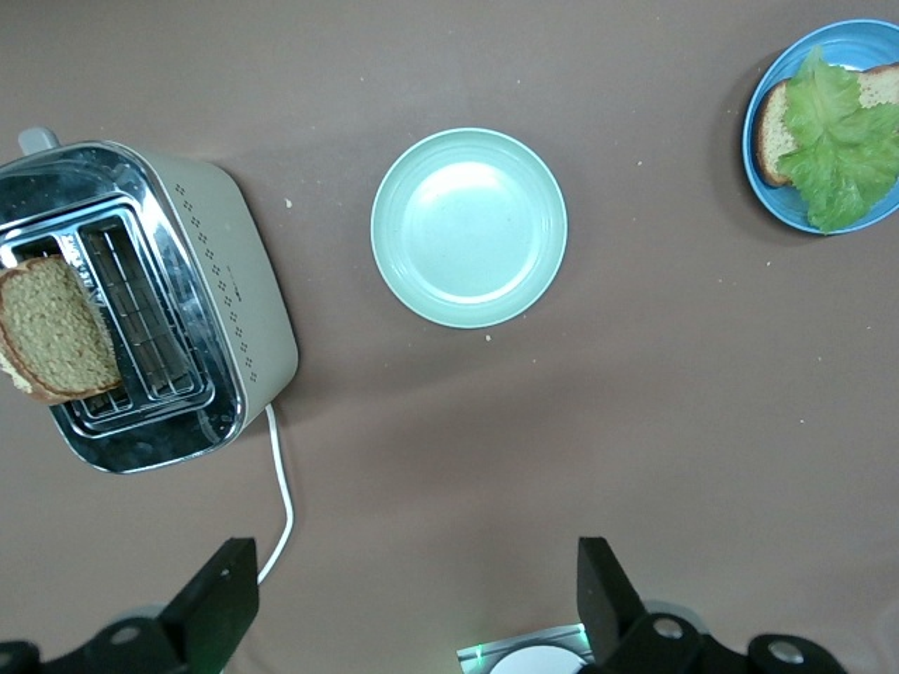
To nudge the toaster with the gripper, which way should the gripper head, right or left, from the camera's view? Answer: left
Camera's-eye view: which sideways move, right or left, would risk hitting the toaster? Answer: left
